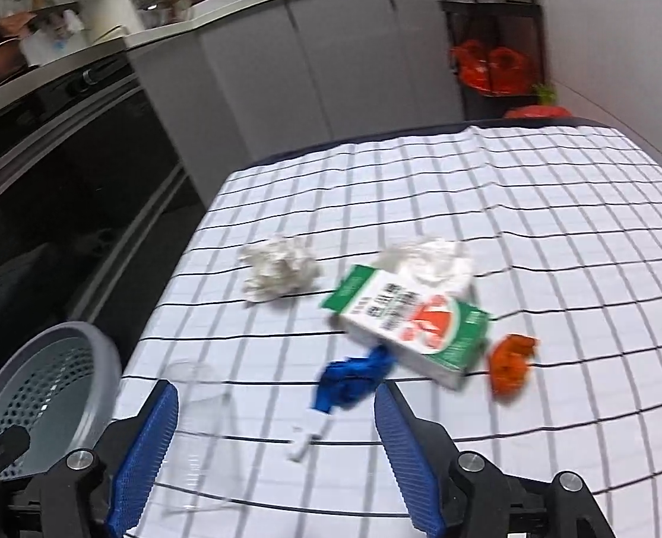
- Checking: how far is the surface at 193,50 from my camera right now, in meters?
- 1.076 meters.
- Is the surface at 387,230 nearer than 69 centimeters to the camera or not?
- Yep.
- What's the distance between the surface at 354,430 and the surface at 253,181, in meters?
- 0.431 meters.
